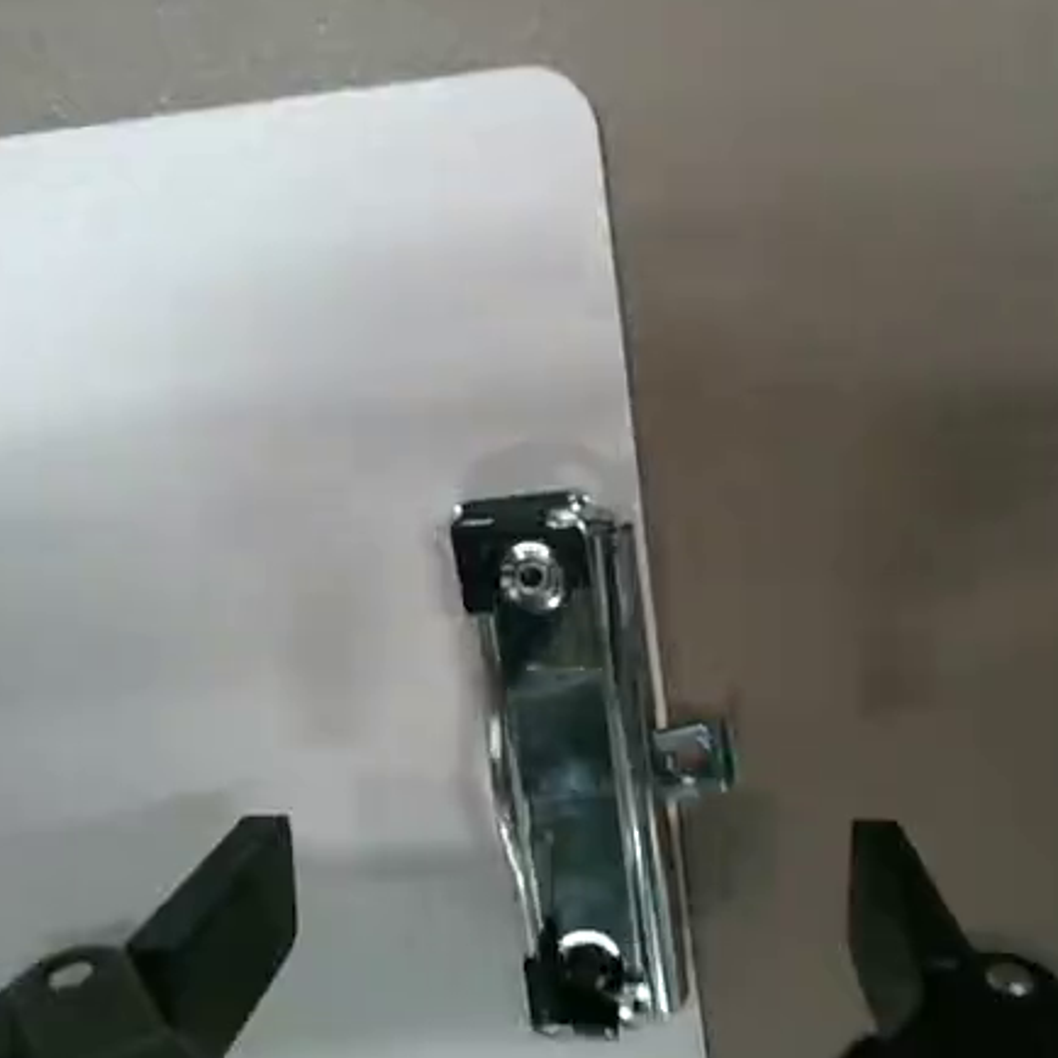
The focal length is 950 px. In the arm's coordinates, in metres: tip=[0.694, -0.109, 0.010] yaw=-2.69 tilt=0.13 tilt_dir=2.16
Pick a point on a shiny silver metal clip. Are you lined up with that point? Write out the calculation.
Shiny silver metal clip: at (569, 759)
Where the gripper would land: (578, 829)
Error right in the image ≈ -0.001 m
Error up in the image ≈ 0.013 m
Image right, in the arm's axes = (cos(yaw), sin(yaw)) = (cos(-2.69), sin(-2.69)) = (-0.900, -0.436)
Image up, in the arm's axes = (-sin(yaw), cos(yaw)) = (0.436, -0.900)
Move = error right × image right + error up × image up = -0.001 × (-0.900, -0.436) + 0.013 × (0.436, -0.900) = (0.007, -0.011) m
Target = tip + move = (0.694, -0.109) + (0.007, -0.011) = (0.701, -0.120) m
Distance to move = √(0.007² + (-0.011)²) = 0.013 m
Lined up (within 0.02 m)? 0.013 < 0.02, so yes
